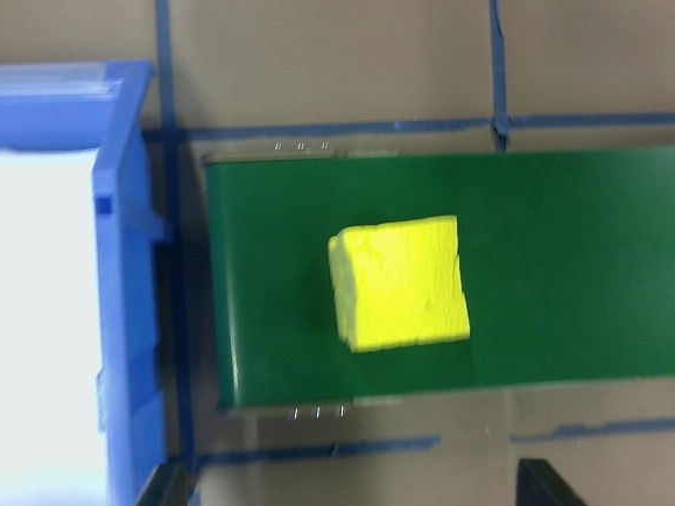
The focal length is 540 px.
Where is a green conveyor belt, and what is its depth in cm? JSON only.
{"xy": [567, 233], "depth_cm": 33.4}
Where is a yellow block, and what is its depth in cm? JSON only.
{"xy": [399, 294], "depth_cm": 29.6}
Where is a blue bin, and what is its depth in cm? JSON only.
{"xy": [47, 107], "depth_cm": 33.7}
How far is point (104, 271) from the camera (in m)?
0.267
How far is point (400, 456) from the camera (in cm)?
38.9
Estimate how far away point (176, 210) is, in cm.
38.5
